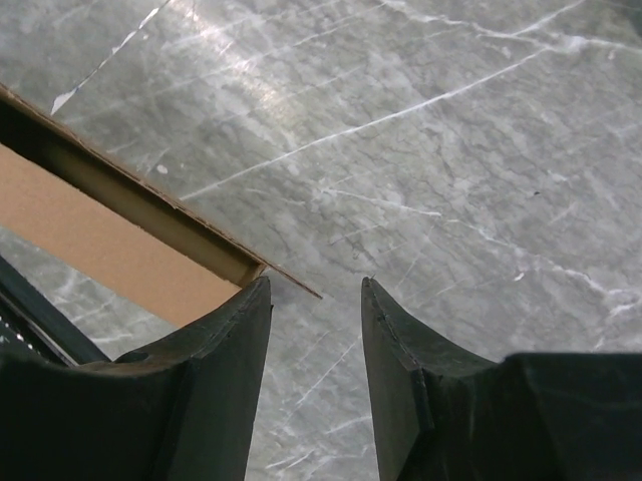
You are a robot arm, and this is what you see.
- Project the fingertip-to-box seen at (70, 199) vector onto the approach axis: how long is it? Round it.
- Around 3 cm forward.
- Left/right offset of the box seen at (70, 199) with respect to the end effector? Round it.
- Roughly 10 cm left for the box seen at (70, 199).
